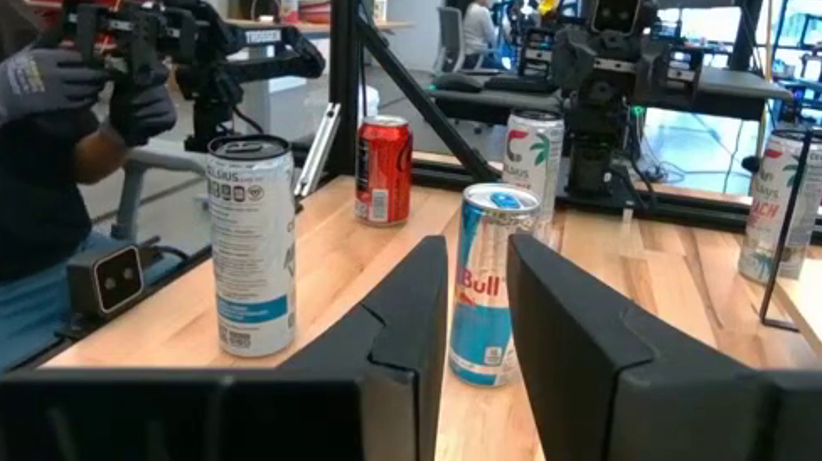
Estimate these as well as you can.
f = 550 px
| distance camera to the white can at column 529, row 160 | 0.535 metres |
| end effector lateral offset to the white can at column 529, row 160 | right by 0.086 metres |
